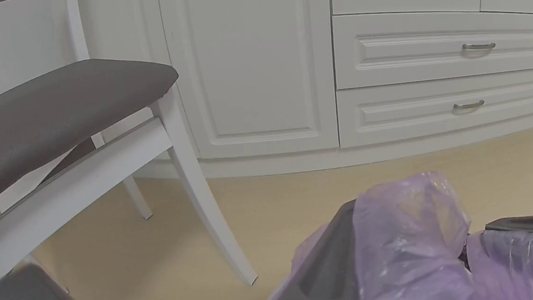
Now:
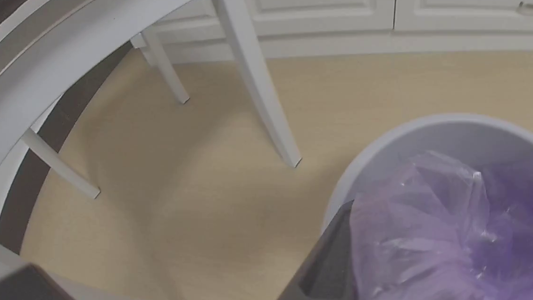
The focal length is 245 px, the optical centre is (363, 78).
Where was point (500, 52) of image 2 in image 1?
[445, 151]
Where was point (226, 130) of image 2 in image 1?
[187, 248]
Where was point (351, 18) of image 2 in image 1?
[299, 141]
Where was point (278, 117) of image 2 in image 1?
[230, 242]
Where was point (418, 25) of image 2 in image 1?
[361, 141]
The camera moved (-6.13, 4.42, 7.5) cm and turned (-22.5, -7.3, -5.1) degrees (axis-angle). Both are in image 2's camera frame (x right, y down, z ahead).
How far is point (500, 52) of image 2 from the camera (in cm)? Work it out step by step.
In image 1: (445, 151)
Lens distortion: too large to triangulate
Estimated depth: about 69.2 cm
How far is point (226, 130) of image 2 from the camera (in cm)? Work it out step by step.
In image 1: (187, 248)
Lens distortion: too large to triangulate
Estimated depth: about 49.4 cm
